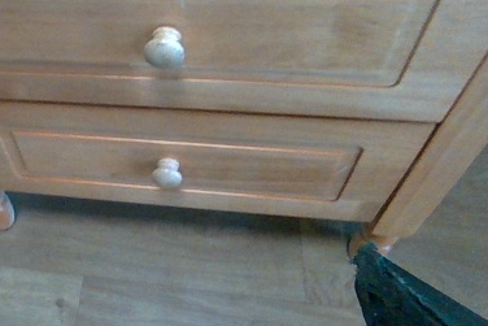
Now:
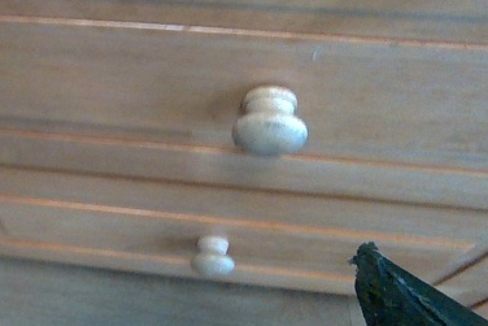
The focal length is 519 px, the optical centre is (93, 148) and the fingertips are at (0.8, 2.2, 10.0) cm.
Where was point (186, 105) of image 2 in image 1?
[121, 44]
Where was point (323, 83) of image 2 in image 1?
[193, 23]
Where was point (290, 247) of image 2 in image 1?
[222, 165]
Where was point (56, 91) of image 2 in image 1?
[47, 39]
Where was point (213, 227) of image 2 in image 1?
[164, 149]
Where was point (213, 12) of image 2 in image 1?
out of view
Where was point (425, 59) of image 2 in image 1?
[239, 3]
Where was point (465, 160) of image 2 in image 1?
[296, 75]
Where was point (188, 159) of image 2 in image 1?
[132, 85]
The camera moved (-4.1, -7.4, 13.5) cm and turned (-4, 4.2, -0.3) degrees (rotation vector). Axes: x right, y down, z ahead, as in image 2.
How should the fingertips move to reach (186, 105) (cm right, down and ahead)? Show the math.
Same point in image 1: (121, 44)
Lens distortion: small
Without the rotation = (121, 44) rotated by (4, -4.2, 0.3) degrees = (84, 6)
Parallax in x = 84 − 186 = -102 px
Pixels from centre = 84 − 93 = -9 px
Depth = (focal length × move right − pixels from centre × move ahead) ÷ parallax = (519 × (-4.1) − (-9) × 13.5) ÷ (-102) = (-2127.9 − (-121.5)) ÷ (-102) = -2006.4 ÷ (-102) = 19.7 cm
Right of the camera = (x − centre x) × depth ÷ focal length = (186 − 93) × 19.7 ÷ 519 = 3.5 cm
Down from the camera = (y − centre y) × depth ÷ focal length = (105 − 148) × 19.7 ÷ 519 = -1.6 cm
Offset = (right, down, depth) − fingertips = (3.5, -1.6, 19.7) − (0.8, 2.2, 10.0) = (2.7, -3.8, 9.7) cm
Between the fingers? no
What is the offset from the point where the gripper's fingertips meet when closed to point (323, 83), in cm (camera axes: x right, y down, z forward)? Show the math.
Same point in image 1: (193, 23)
Lens distortion: small
Without the rotation = (193, 23) rotated by (4, -4.2, 0.3) degrees = (156, -14)
Parallax in x = 156 − 323 = -167 px
Pixels from centre = 156 − 93 = 63 px
Depth = (focal length × move right − pixels from centre × move ahead) ÷ parallax = (519 × (-4.1) − 63 × 13.5) ÷ (-167) = (-2127.9 − 850.5) ÷ (-167) = -2978.4 ÷ (-167) = 17.8 cm
Right of the camera = (x − centre x) × depth ÷ focal length = (323 − 93) × 17.8 ÷ 519 = 7.9 cm
Down from the camera = (y − centre y) × depth ÷ focal length = (83 − 148) × 17.8 ÷ 519 = -2.2 cm
Offset = (right, down, depth) − fingertips = (7.9, -2.2, 17.8) − (0.8, 2.2, 10.0) = (7.1, -4.4, 7.8) cm
Between the fingers? no
